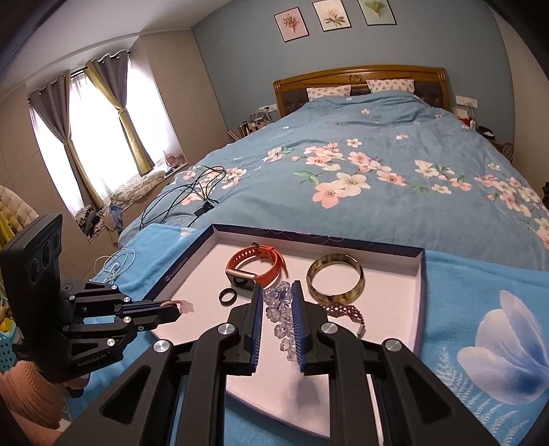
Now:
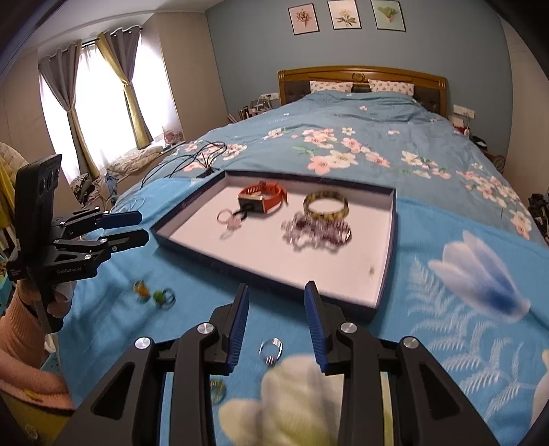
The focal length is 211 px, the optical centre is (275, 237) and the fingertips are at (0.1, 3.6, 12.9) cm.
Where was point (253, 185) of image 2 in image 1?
[245, 248]
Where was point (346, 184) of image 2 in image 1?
[360, 245]
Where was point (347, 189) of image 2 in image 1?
[361, 251]
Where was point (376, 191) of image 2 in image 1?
[399, 252]
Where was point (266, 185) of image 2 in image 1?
[259, 248]
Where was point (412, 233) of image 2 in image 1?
[443, 311]
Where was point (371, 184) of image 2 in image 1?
[393, 243]
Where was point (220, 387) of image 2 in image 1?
out of view
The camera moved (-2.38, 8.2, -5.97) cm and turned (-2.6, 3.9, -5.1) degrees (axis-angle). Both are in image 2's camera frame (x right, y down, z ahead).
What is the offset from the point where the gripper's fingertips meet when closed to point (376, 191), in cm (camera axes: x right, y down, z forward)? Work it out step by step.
Same point in image 1: (399, 252)
Lens distortion: too large to triangulate
Depth ~ 26.3 cm
Right of the camera ~ 13.9 cm
Down from the camera ~ -6.4 cm
From the fingertips = (right, down, depth) - fingertips = (13.9, -6.4, 26.3) - (0.1, 3.6, 12.9) = (13.8, -10.0, 13.4) cm
Between the fingers? no
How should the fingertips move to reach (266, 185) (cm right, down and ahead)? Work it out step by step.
Same point in image 1: (259, 248)
Lens distortion: small
Corrected for the turn = (259, 248) rotated by (2.6, -3.9, 5.1) degrees = (244, 236)
Shift in y = 236 - 185 = 51 px
Pixels from centre = 236 - 237 = -1 px
Depth = (focal length * move down - pixels from centre * move ahead) / shift = (211 * 8.2 - (-1) * (-5.97)) / 51 = (1730.2 - 5.97) / 51 = 1724.23 / 51 = 33.8 cm
Right of the camera ~ -1.6 cm
Down from the camera ~ -8.5 cm
From the fingertips = (right, down, depth) - fingertips = (-1.6, -8.5, 33.8) - (0.1, 3.6, 12.9) = (-1.7, -12.1, 20.9) cm
Between the fingers? no
